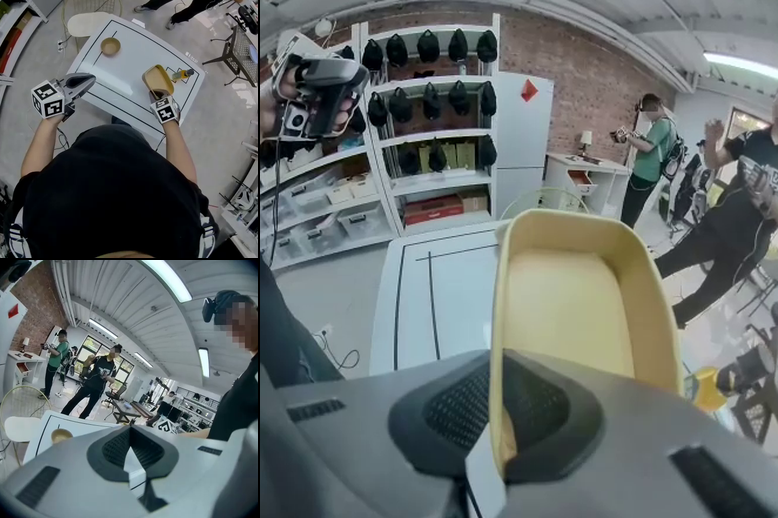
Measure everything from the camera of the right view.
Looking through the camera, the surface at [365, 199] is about 4 feet away.
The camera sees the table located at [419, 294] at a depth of 1 foot.
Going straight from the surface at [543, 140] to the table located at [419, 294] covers 6 feet.
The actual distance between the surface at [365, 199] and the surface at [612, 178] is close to 9 feet.
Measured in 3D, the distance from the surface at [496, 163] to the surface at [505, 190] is 1 foot.
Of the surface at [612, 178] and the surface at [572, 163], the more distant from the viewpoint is the surface at [612, 178].
